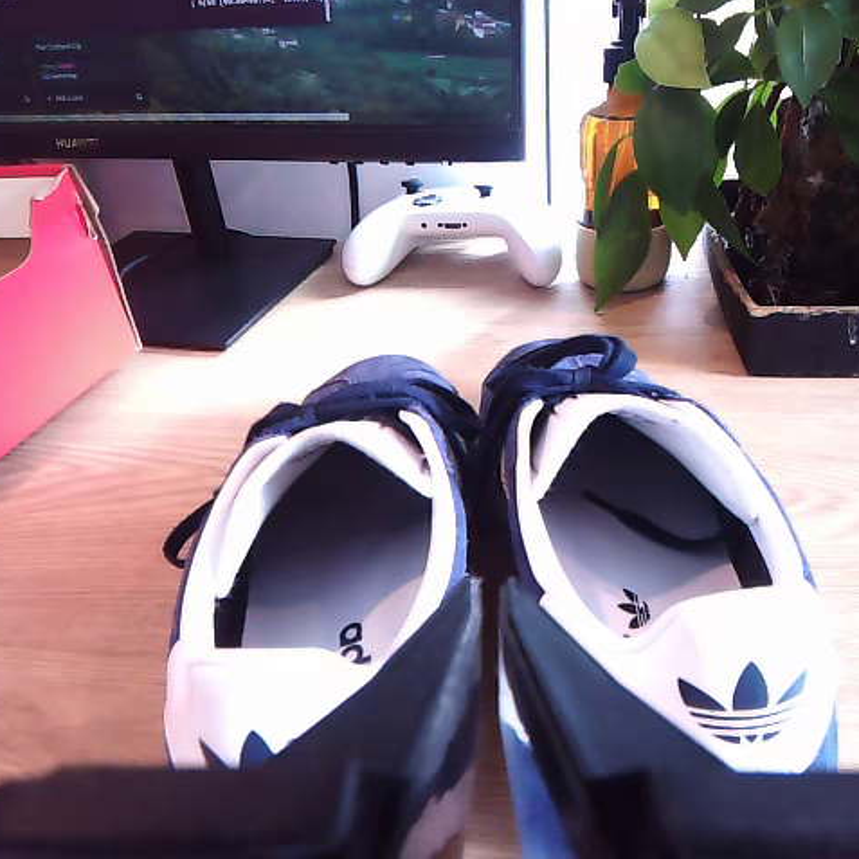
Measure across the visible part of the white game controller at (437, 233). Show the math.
Actual size ≈ 14.4 cm
Opposite edges: (352, 233), (553, 233)
Size in the image = 553 - 352 = 201 px
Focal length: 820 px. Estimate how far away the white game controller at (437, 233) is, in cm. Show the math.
Depth = focal length × actual size / size in the image = 820 × 14.4 / 201 = 58.7 cm
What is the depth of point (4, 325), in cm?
38.2
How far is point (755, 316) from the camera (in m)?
0.426
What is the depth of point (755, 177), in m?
0.427
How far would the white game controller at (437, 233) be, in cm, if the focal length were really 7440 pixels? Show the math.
Depth = focal length × actual size / size in the image = 7440 × 14.4 / 201 = 533.0 cm
